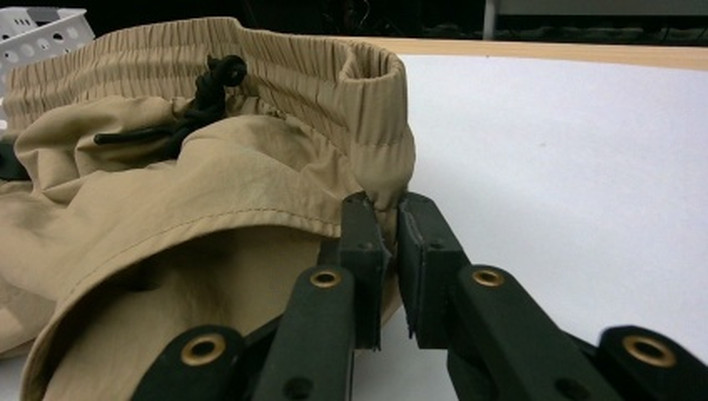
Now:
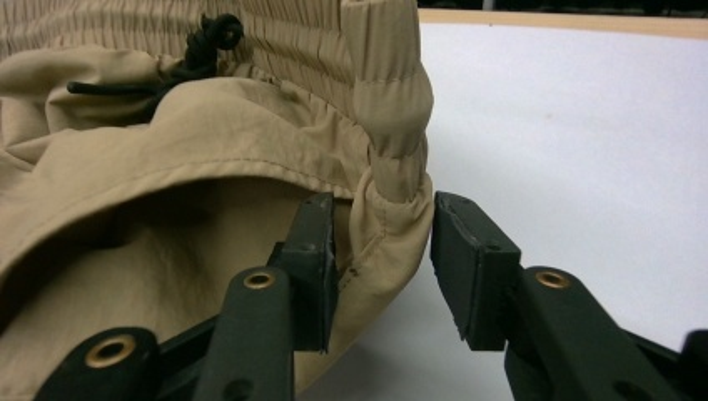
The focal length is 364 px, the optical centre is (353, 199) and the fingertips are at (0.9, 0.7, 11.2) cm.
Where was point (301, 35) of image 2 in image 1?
[300, 81]
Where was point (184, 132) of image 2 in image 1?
[203, 188]
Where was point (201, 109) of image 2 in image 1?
[217, 164]
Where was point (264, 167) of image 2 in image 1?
[272, 216]
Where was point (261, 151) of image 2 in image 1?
[269, 200]
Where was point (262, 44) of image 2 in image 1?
[265, 83]
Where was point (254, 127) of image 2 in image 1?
[263, 178]
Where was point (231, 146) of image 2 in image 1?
[243, 197]
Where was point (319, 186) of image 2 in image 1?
[322, 228]
